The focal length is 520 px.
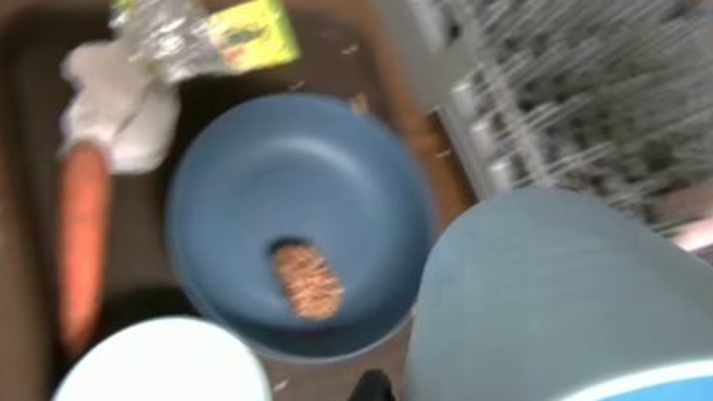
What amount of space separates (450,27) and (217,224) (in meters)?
0.266

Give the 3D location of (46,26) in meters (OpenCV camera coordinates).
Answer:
(-0.223, -0.126, 0.394)

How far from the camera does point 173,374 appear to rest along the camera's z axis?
341mm

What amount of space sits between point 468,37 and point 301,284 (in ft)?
0.822

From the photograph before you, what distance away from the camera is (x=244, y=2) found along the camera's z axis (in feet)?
1.548

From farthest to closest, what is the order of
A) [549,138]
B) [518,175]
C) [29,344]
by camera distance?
[549,138] → [518,175] → [29,344]

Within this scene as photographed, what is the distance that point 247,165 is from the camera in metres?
0.414

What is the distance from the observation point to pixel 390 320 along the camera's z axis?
391mm

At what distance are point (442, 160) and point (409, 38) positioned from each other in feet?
0.401

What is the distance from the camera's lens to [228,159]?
1.310 feet

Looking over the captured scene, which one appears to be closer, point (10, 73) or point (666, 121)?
point (10, 73)

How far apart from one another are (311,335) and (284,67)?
0.233 m

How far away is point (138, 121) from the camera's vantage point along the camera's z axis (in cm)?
38.9

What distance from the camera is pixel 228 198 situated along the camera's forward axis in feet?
1.322

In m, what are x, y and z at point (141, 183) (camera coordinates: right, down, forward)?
(-0.155, -0.012, 0.388)

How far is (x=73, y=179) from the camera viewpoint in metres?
0.348

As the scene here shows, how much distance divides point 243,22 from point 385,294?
25.4 centimetres

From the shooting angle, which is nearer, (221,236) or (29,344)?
(29,344)

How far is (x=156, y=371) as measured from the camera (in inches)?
13.21

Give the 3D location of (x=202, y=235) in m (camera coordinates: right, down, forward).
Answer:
(-0.110, 0.025, 0.380)

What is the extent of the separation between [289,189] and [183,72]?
0.394ft

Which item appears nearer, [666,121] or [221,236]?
[221,236]

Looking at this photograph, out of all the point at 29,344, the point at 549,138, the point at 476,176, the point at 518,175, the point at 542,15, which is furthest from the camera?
the point at 542,15
